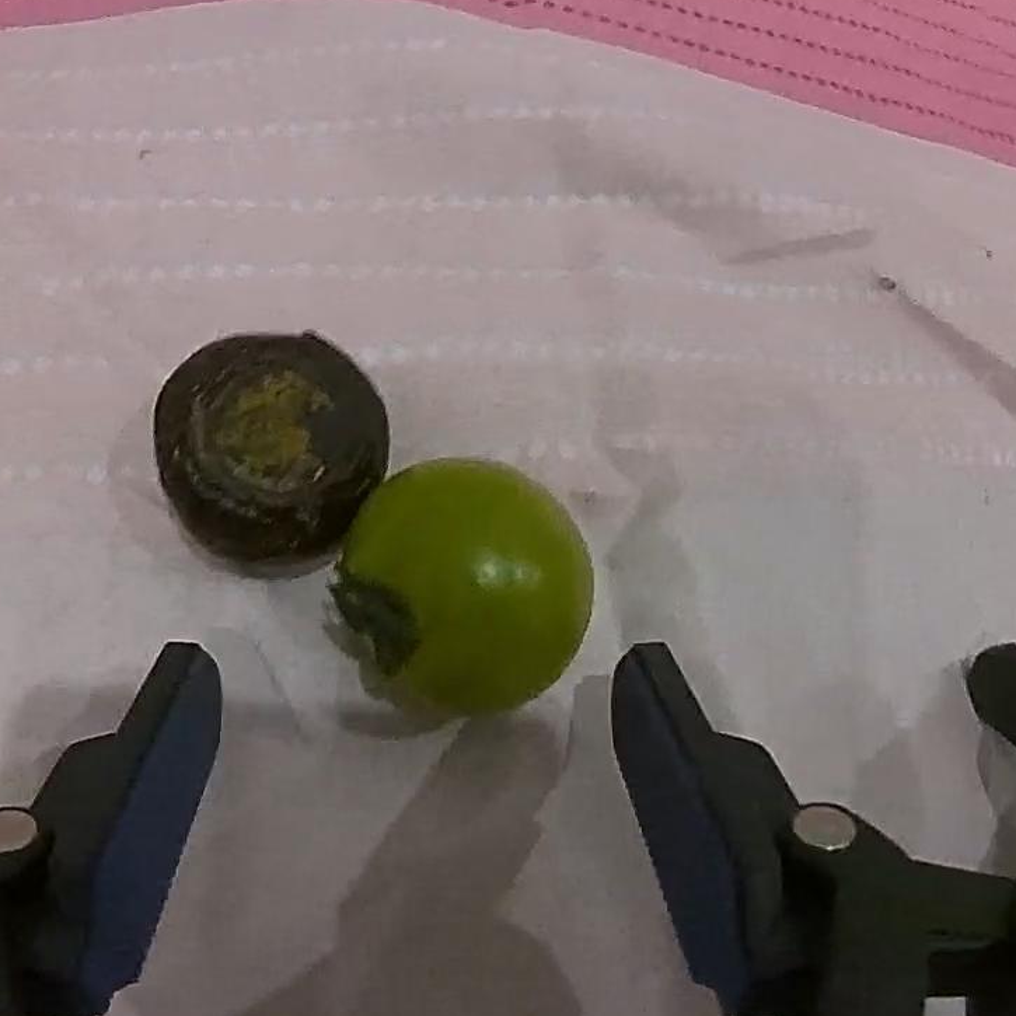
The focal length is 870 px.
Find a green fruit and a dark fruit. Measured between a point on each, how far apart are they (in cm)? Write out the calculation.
Green fruit: at (461, 578), depth ≈ 11.2 cm
Dark fruit: at (266, 426), depth ≈ 12.6 cm
Offset across the image ≈ 3.4 cm
Depth offset = 12.6 − 11.2 = 1.4 cm
Distance = √(offset across the image² + depth offset²) = √(3.4² + 1.4²) = 3.7 cm
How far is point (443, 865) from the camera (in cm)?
12.4
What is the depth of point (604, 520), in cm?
15.0
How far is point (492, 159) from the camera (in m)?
0.182
